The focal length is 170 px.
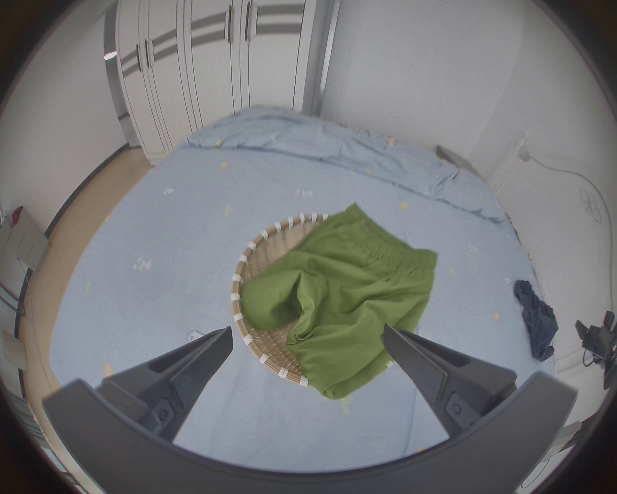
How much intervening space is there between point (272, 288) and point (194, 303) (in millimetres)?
173

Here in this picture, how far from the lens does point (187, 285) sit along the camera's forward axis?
0.881 feet

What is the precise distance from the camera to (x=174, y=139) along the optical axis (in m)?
1.006

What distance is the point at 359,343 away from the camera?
174 millimetres

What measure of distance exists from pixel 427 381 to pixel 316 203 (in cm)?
41.9

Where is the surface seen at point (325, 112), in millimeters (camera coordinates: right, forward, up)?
(151, 1191, 1158)

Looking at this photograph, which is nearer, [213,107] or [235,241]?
[235,241]

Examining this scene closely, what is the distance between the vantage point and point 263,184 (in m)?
0.450

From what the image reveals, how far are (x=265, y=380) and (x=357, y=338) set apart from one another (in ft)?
0.513

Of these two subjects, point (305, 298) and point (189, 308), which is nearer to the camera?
point (305, 298)

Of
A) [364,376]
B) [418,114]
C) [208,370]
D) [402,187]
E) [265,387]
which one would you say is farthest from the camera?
[418,114]

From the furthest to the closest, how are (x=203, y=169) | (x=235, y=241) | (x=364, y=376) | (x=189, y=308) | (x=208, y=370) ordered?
(x=203, y=169)
(x=235, y=241)
(x=189, y=308)
(x=364, y=376)
(x=208, y=370)

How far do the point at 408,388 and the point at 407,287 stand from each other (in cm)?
20.0

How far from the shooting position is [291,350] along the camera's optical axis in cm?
18.3

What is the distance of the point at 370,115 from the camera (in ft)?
3.741

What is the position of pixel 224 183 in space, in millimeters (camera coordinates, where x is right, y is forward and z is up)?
(-242, 438, 186)

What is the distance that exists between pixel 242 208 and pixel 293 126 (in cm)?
43.5

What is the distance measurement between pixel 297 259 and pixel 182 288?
0.745 feet

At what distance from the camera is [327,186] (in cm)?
47.9

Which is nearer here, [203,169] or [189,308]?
[189,308]

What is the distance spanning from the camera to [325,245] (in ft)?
0.894

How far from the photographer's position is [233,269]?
0.989 feet

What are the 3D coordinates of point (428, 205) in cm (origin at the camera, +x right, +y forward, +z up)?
(44.2, 51.9, 15.6)
